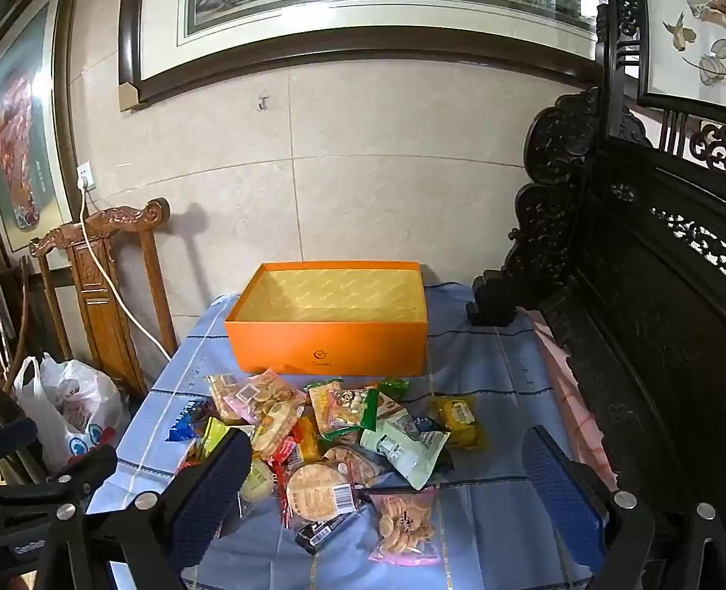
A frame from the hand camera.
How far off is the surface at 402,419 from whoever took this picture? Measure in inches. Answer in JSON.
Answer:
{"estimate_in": 17}
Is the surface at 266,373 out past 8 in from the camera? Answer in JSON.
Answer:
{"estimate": true}
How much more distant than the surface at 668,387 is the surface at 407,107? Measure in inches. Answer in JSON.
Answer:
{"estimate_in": 11}
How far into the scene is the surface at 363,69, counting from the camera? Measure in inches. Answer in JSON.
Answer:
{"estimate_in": 21}
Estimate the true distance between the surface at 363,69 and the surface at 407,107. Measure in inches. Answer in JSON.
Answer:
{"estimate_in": 5}
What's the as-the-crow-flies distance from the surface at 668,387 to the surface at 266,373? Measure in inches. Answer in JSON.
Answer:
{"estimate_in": 23}
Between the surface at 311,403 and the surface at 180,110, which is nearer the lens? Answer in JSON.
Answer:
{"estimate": "surface at 311,403"}
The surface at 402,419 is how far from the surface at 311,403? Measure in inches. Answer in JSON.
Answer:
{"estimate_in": 6}
